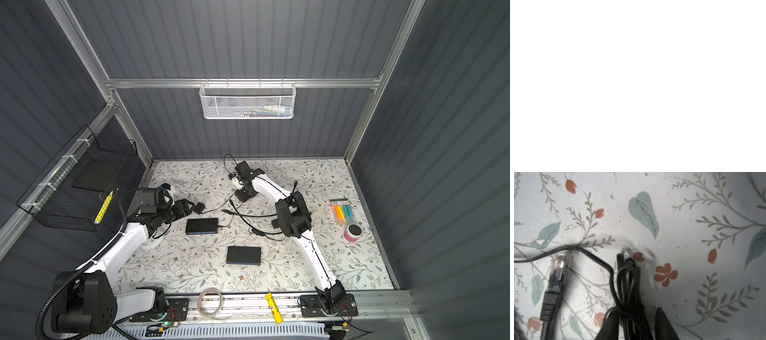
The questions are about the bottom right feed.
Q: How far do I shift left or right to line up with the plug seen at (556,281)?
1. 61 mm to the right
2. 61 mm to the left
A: 2
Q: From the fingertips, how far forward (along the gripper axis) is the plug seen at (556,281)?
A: 12 mm
